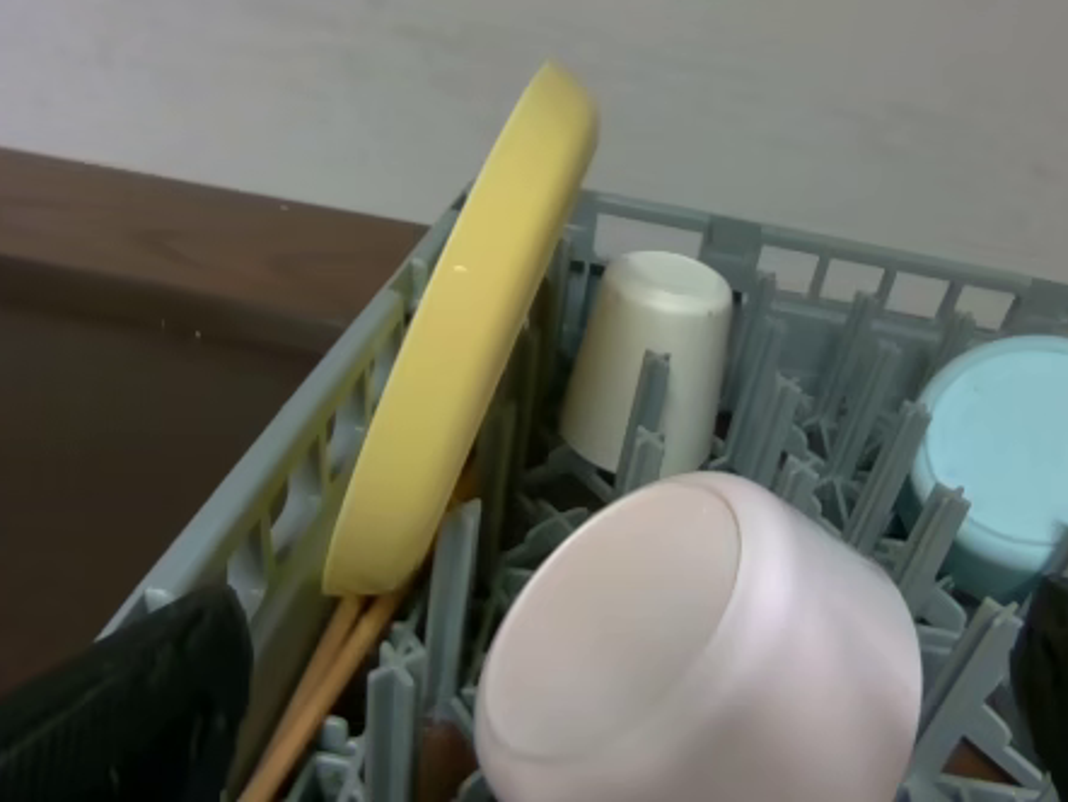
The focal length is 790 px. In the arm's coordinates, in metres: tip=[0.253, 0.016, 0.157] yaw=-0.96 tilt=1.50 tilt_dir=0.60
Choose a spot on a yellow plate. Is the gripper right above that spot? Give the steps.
Yellow plate: at (498, 247)
Spot straight below the gripper: below the picture
Offset right in the picture ≈ -0.030 m
Offset up in the picture ≈ 0.103 m
Picture right, in the arm's axes = (cos(yaw), sin(yaw)) = (cos(-0.96), sin(-0.96)) = (0.574, -0.819)
Picture up, in the arm's axes = (-sin(yaw), cos(yaw)) = (0.819, 0.574)
Move = offset right * picture right + offset up * picture up = -0.030 * (0.574, -0.819) + 0.103 * (0.819, 0.574) = (0.067, 0.084) m
Goal = tip + move = (0.253, 0.016) + (0.067, 0.084) = (0.320, 0.100) m
Length of the move = sqrt(0.067^2 + 0.084^2) = 0.107 m
Lined up (within 0.02 m)? 0.107 >= 0.02, so no
